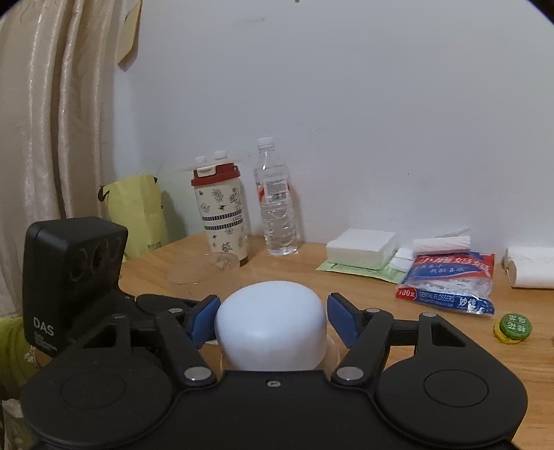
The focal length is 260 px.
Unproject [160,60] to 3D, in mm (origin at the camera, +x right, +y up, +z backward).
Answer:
(-411, 635, -680)

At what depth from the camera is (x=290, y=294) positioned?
0.126m

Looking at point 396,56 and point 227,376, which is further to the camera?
point 396,56

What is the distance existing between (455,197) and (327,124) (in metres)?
0.252

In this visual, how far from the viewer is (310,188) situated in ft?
1.630

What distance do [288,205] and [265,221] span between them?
5.5 cm

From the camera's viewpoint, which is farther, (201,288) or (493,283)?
(493,283)

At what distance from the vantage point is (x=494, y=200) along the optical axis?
276 millimetres

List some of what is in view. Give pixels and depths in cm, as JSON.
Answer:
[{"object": "white wall", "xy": [346, 104], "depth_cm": 38.4}]

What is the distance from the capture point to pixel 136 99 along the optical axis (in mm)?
871

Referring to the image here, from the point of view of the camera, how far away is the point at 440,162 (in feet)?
1.049

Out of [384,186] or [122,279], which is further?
[122,279]

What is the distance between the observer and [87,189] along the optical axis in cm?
85.4

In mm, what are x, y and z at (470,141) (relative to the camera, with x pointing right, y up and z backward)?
(281, 144, -276)

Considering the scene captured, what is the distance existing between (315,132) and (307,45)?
0.587ft

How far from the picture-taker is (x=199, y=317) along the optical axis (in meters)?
0.108

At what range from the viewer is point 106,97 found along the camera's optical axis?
88.9 centimetres

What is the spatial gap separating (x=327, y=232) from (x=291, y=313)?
404mm
